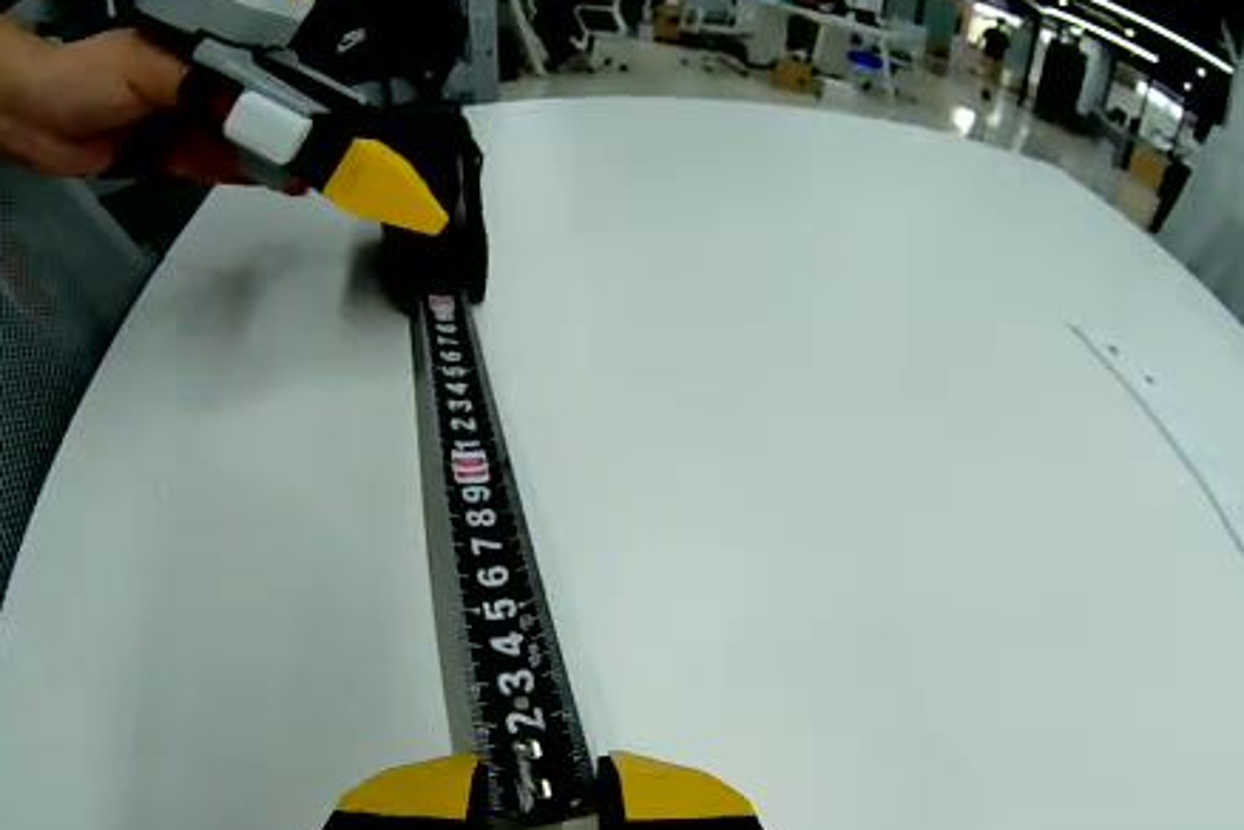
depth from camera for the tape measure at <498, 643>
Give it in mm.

145 mm

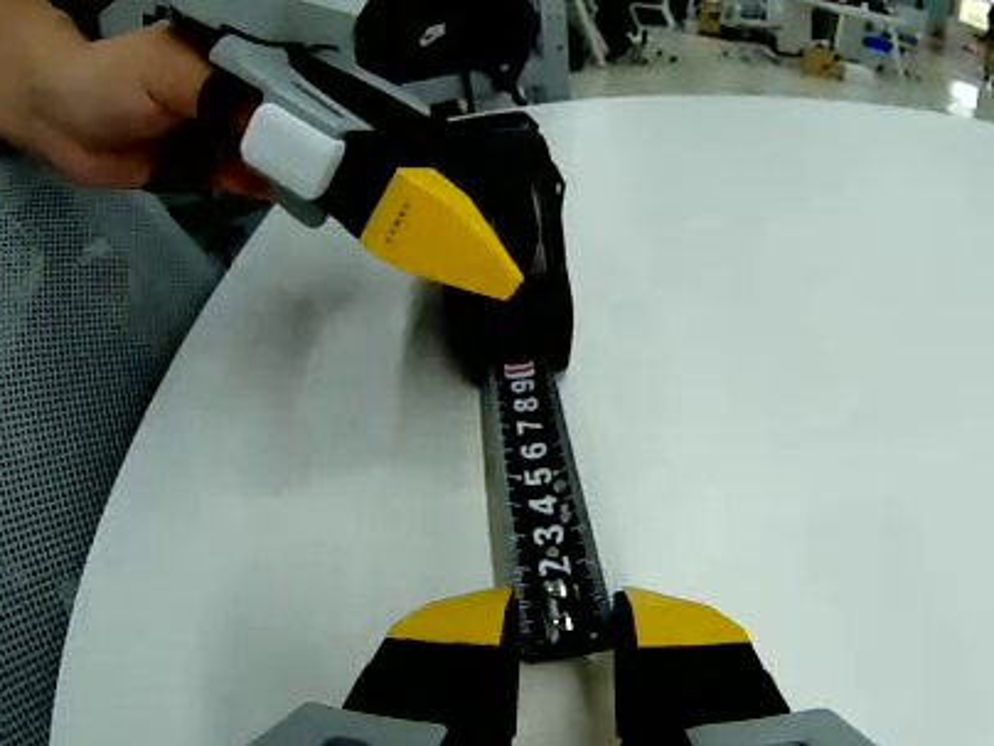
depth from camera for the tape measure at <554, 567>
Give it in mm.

119 mm

